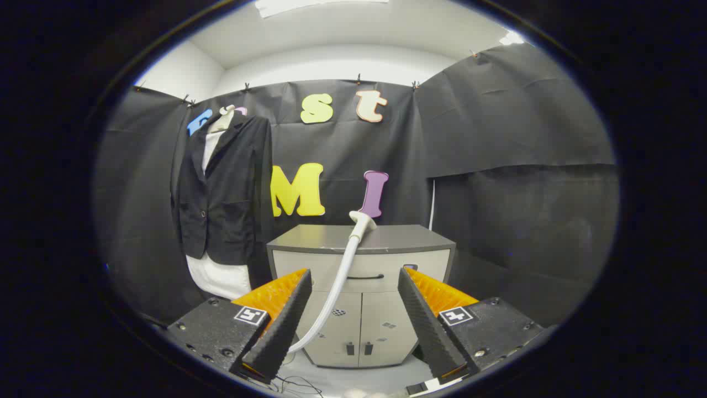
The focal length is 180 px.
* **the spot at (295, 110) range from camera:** 91.4 cm.
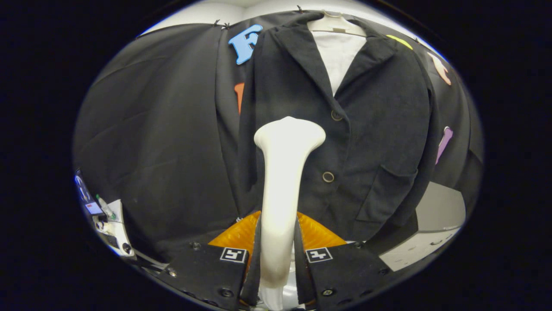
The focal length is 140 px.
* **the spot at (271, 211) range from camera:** 10.7 cm.
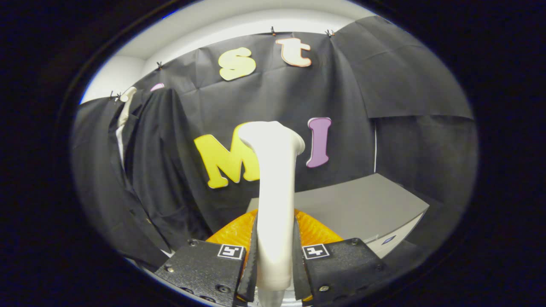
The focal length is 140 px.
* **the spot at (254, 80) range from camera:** 61.5 cm.
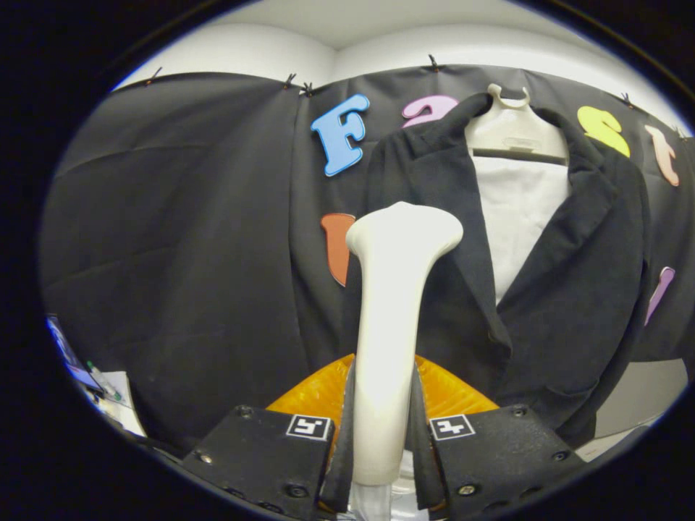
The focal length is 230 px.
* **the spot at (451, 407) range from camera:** 6.7 cm.
